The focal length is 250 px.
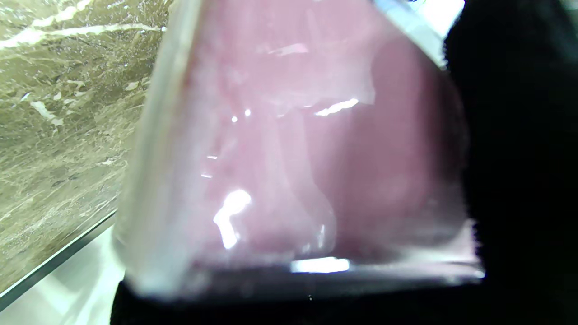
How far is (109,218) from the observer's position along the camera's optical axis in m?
0.50

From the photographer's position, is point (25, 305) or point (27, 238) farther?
point (25, 305)

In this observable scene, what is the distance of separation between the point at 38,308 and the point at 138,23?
0.56 m

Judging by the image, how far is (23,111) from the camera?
0.580 ft

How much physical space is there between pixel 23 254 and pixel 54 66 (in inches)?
12.61

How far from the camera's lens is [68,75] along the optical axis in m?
0.18

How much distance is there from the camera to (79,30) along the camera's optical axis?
6.41 inches

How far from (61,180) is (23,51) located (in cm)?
18.0

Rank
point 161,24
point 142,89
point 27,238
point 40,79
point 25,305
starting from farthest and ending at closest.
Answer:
1. point 25,305
2. point 27,238
3. point 142,89
4. point 161,24
5. point 40,79

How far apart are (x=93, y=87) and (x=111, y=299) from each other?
0.47m

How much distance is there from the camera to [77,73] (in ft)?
0.62

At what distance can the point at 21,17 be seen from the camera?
5.19 inches

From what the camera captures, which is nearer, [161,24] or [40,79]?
[40,79]

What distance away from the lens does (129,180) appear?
1.353ft

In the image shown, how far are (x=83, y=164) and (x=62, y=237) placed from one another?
20.9 centimetres

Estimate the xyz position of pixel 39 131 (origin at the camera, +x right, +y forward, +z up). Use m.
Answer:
(-0.201, 0.202, 0.025)

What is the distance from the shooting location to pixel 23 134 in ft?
0.63

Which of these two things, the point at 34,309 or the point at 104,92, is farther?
the point at 34,309

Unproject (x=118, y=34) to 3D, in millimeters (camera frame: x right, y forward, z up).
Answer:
(-125, 188, 98)

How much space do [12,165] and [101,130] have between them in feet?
0.25

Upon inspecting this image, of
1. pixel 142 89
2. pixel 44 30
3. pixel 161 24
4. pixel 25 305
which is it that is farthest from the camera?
pixel 25 305

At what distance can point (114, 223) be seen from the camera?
0.53 m

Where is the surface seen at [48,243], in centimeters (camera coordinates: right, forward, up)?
(-35.0, 36.7, -12.5)
